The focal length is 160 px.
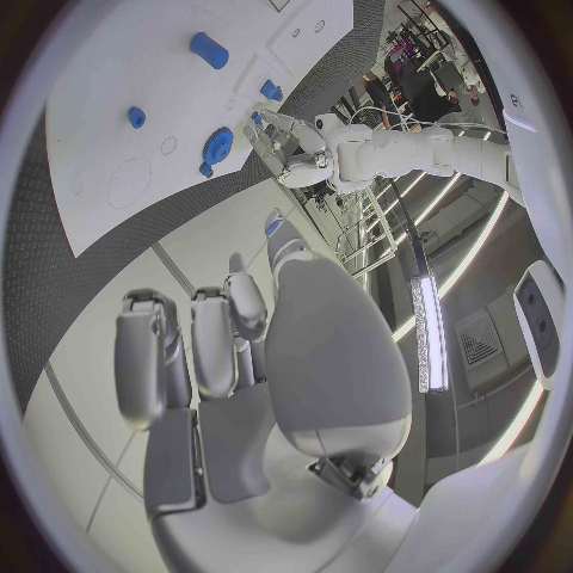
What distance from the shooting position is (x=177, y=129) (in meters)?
0.14

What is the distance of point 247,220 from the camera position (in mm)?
1091

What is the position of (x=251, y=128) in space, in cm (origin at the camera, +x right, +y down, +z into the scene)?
(-5.7, -24.6, 25.4)

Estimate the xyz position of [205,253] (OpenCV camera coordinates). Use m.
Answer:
(-0.536, -0.184, 1.073)

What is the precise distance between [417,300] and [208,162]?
739 millimetres

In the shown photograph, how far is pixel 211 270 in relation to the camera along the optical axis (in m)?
1.08

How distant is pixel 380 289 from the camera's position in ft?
8.29

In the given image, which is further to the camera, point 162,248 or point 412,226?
point 162,248

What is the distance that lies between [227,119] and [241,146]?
0.11 m

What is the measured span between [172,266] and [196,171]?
2.953 feet

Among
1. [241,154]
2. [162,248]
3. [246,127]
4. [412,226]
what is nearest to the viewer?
[246,127]

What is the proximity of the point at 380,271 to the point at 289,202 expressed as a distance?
2.37 meters

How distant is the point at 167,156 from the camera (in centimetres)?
16.2

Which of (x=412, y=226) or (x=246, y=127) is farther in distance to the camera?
(x=412, y=226)

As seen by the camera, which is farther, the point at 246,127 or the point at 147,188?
the point at 246,127

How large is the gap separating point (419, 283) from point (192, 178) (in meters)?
0.77

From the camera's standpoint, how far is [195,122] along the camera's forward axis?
0.15 m

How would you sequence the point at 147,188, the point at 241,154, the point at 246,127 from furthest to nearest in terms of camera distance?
the point at 241,154, the point at 246,127, the point at 147,188

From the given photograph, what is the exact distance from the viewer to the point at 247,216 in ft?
3.58

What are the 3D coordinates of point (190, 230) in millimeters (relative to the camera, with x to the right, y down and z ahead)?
(-625, -303, 988)

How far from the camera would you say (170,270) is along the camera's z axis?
3.028ft

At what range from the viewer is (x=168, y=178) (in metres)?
0.20

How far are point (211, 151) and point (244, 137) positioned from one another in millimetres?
103
